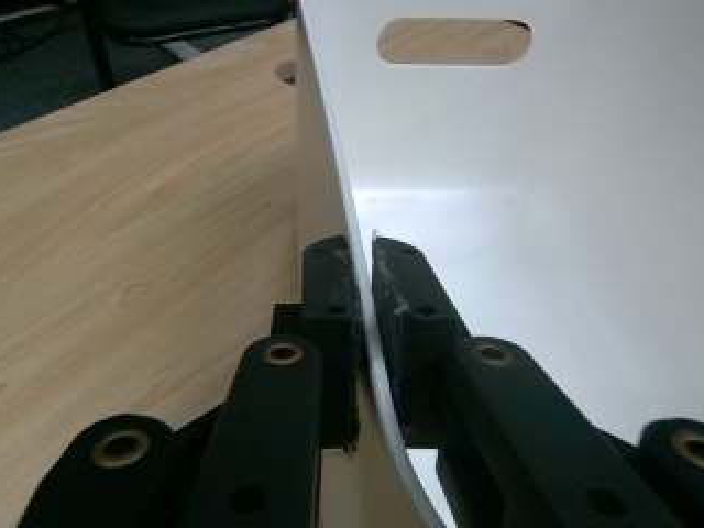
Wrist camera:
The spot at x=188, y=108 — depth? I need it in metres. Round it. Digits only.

0.37

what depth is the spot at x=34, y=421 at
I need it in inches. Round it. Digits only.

8

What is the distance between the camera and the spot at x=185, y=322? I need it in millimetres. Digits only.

243

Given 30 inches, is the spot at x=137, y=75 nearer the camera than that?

No.

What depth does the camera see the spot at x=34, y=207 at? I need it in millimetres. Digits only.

285

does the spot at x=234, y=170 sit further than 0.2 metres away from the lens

Yes.

